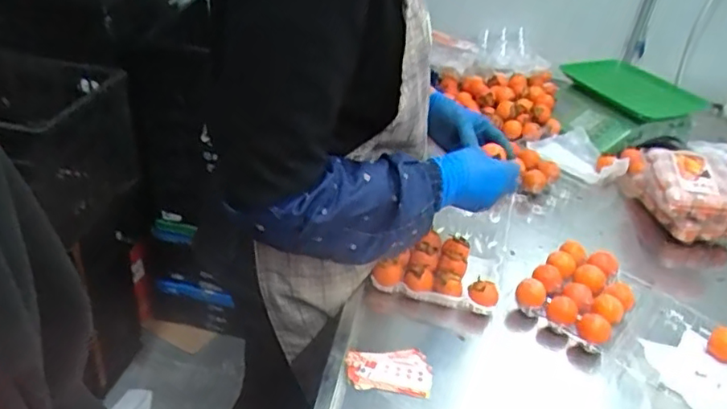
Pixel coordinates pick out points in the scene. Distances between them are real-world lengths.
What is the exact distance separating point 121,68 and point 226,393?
0.91 metres

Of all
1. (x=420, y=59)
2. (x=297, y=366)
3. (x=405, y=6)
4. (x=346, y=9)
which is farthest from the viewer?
(x=297, y=366)

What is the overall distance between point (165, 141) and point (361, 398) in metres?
0.97

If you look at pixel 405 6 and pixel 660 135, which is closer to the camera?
pixel 405 6

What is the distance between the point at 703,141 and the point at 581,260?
2.297 feet

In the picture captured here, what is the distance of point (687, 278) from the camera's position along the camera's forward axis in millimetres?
1060

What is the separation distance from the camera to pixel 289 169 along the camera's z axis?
0.60m

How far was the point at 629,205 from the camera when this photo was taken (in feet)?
3.76

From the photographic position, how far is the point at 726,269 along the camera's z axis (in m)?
1.05

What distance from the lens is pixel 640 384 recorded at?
75.2 centimetres

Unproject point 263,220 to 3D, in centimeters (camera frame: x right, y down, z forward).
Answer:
(-10.6, 1.7, 62.0)

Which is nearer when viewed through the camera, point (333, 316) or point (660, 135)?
point (333, 316)

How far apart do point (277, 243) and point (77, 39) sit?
979mm

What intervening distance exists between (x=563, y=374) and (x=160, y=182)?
43.53 inches

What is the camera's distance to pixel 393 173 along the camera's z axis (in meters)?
0.68

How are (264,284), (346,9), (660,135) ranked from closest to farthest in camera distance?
(346,9)
(264,284)
(660,135)

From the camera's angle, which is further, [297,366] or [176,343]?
[176,343]

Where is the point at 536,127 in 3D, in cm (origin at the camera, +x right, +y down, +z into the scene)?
(37.7, -16.9, 128.8)

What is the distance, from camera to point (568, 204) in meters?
1.12

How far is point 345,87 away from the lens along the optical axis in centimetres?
61.2

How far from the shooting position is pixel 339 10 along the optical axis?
21.88 inches

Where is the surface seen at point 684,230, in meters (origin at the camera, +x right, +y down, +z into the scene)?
(0.555, 0.045, 1.018)

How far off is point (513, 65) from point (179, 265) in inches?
41.76
